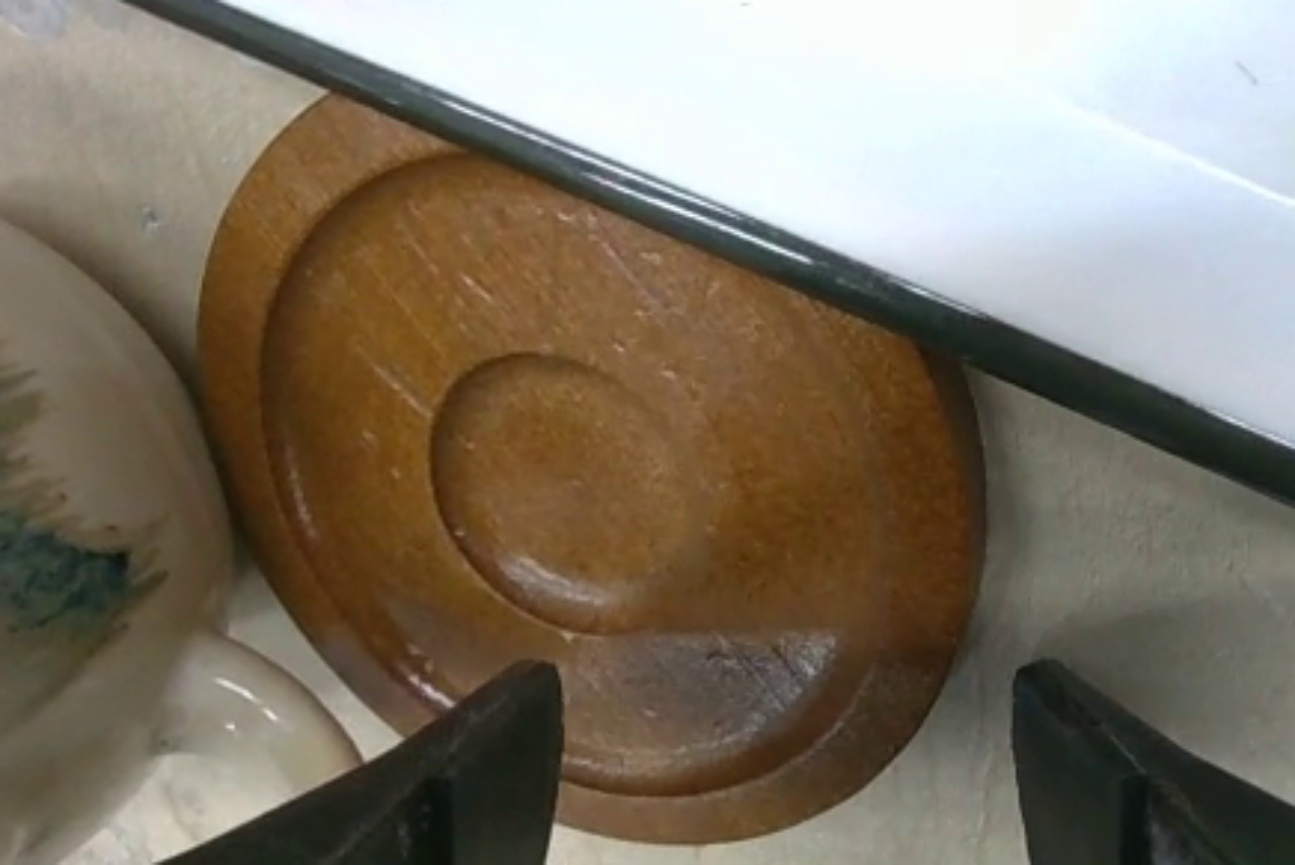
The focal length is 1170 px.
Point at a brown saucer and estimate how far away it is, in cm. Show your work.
Position in the image: (524, 429)
Opposite edges: (200, 347), (946, 674)
Span in the image = √((946 - 200)² + (674 - 347)²) = 815 px
Physical span ≈ 10.9 cm
Distance from the camera = focal length · physical span / span in the image = 1170 · 10.9 / 815 = 15.6 cm
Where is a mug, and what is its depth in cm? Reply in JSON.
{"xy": [28, 521], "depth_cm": 13.1}
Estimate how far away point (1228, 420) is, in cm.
12.0
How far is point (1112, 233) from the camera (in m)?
0.117
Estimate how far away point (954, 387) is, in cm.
13.2
